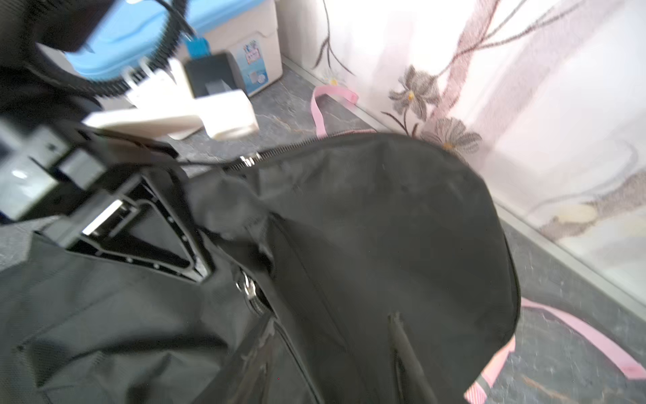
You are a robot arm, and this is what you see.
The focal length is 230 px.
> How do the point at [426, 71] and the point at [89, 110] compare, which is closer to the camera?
Closer: the point at [89, 110]
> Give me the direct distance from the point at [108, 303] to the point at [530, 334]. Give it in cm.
Around 46.4 centimeters, point to point.
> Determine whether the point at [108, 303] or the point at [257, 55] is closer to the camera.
The nearer one is the point at [108, 303].
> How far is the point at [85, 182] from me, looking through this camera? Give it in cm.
Maybe 11.0 centimeters.
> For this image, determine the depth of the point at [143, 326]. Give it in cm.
It's roughly 16.0 centimeters from the lens.
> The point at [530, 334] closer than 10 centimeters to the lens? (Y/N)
N
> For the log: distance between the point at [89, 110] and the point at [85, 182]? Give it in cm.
Approximately 6.3 centimeters.
